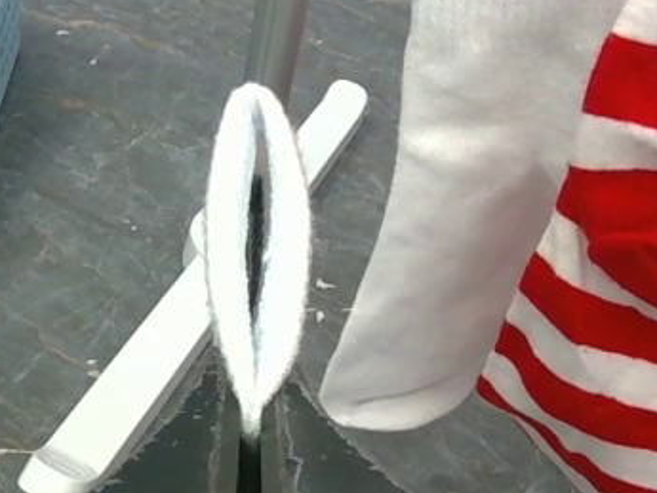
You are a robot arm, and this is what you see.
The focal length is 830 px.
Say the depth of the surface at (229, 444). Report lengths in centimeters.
Approx. 9.6 centimeters.
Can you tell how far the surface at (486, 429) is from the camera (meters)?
Approx. 0.429 meters.
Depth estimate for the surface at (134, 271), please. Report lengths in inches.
Approx. 18.2 inches.
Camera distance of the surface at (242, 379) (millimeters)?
Approx. 118 millimeters.
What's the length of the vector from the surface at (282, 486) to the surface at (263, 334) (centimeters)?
Approx. 4.4 centimeters.
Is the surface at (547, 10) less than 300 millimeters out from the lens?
Yes.
